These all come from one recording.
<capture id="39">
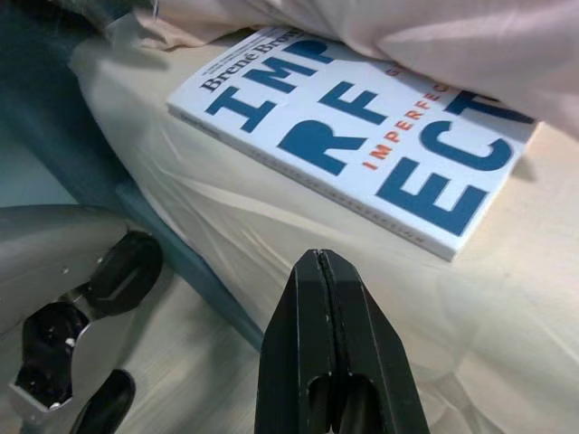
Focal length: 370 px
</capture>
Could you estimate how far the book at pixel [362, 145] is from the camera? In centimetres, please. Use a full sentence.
In camera coordinates, the book at pixel [362, 145] has a depth of 18.5 centimeters.
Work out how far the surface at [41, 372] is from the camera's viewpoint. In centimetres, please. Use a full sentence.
As far as I can tell, the surface at [41, 372] is 41.9 centimeters from the camera.
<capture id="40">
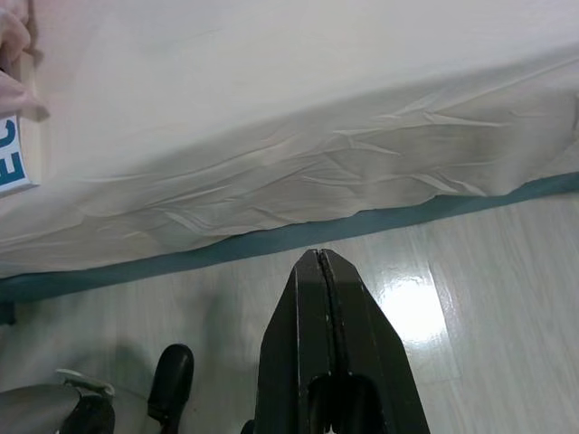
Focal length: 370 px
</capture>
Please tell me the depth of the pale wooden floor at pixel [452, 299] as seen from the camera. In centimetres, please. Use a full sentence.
From where the picture was taken, the pale wooden floor at pixel [452, 299] is about 70.3 centimeters away.
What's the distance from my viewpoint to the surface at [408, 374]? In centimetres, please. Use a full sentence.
The surface at [408, 374] lies at roughly 6.9 centimeters from the camera.
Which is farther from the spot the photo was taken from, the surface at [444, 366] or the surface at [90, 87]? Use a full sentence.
From the camera's viewpoint, the farther of the surface at [444, 366] and the surface at [90, 87] is the surface at [444, 366].
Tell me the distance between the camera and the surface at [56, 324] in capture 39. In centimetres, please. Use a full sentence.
The surface at [56, 324] in capture 39 has a depth from the camera of 40.9 centimeters.
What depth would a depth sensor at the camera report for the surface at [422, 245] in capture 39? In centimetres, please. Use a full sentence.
The camera sees the surface at [422, 245] in capture 39 at a depth of 15.7 centimeters.
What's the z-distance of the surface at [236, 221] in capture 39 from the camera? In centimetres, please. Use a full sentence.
Looking through the camera, the surface at [236, 221] in capture 39 is about 24.5 centimeters away.
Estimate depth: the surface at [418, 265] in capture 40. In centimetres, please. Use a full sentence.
The distance between the lens and the surface at [418, 265] in capture 40 is 72.6 centimeters.
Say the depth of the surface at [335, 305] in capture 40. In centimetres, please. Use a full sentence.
The scene depth at the surface at [335, 305] in capture 40 is 8.0 centimeters.
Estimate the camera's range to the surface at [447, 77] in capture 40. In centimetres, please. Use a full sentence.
From where the picture was taken, the surface at [447, 77] in capture 40 is about 35.0 centimeters away.
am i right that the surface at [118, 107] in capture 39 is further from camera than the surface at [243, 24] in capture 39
Yes.
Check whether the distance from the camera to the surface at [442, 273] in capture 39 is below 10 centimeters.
No.
